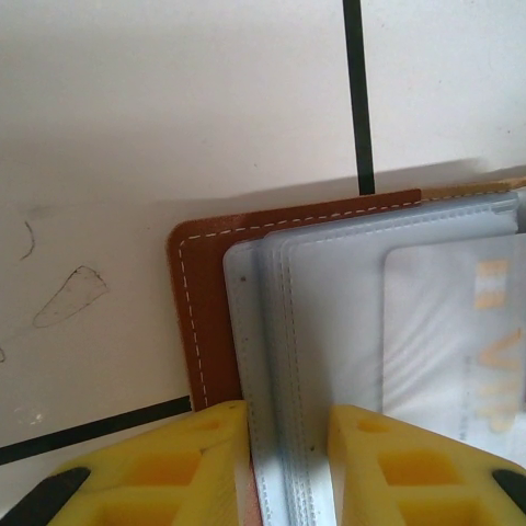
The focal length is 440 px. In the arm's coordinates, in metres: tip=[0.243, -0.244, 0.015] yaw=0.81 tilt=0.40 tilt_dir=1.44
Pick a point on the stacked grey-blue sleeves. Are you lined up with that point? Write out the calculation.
Stacked grey-blue sleeves: pixel (318, 318)
Going straight down, the gripper lands at: (289, 423)
Gap right in the image ≈ 0.006 m
Gap up in the image ≈ 0.025 m
Image right, in the arm's axes = (cos(yaw), sin(yaw)) = (cos(0.81), sin(0.81)) = (0.689, 0.724)
Image up, in the arm's axes = (-sin(yaw), cos(yaw)) = (-0.724, 0.689)
Move = gap right * image right + gap up * image up = 0.006 * (0.689, 0.724) + 0.025 * (-0.724, 0.689) = (-0.014, 0.022) m
Target = tip + move = (0.243, -0.244) + (-0.014, 0.022) = (0.229, -0.222) m
Length of the move = sqrt((-0.014)^2 + 0.022^2) = 0.026 m
Lined up (within 0.02 m)? 0.026 >= 0.02, so no
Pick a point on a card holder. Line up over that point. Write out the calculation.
Card holder: pixel (203, 318)
Going straight down, the gripper lands at: (289, 423)
Gap right in the image ≈ -0.016 m
Gap up in the image ≈ 0.024 m
Image right, in the arm's axes = (cos(yaw), sin(yaw)) = (cos(0.81), sin(0.81)) = (0.689, 0.724)
Image up, in the arm's axes = (-sin(yaw), cos(yaw)) = (-0.724, 0.689)
Move = gap right * image right + gap up * image up = -0.016 * (0.689, 0.724) + 0.024 * (-0.724, 0.689) = (-0.028, 0.005) m
Target = tip + move = (0.243, -0.244) + (-0.028, 0.005) = (0.215, -0.239) m
Length of the move = sqrt((-0.028)^2 + 0.005^2) = 0.028 m
Already lined up (within 0.02 m)? 0.028 >= 0.02, so no
